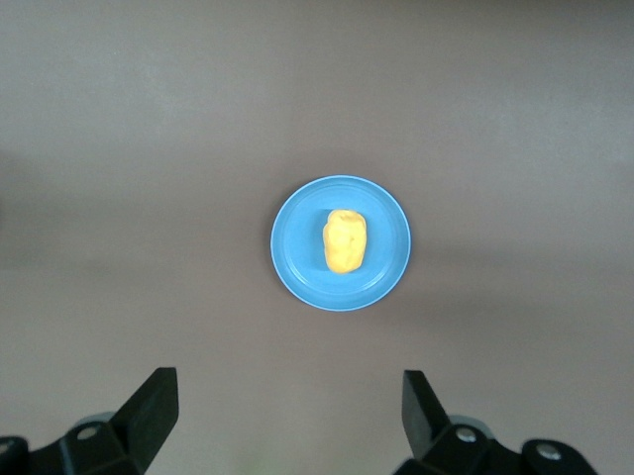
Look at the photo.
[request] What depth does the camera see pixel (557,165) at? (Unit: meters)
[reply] Roughly 0.541 m.
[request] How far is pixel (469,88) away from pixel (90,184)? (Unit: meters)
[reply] Roughly 0.547 m.
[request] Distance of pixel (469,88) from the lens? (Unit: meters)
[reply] Roughly 0.519 m.
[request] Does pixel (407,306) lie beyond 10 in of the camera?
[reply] Yep.
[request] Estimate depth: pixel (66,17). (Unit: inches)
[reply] Roughly 19.6 in.
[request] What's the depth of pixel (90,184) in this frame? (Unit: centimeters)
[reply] Roughly 54.5 cm.
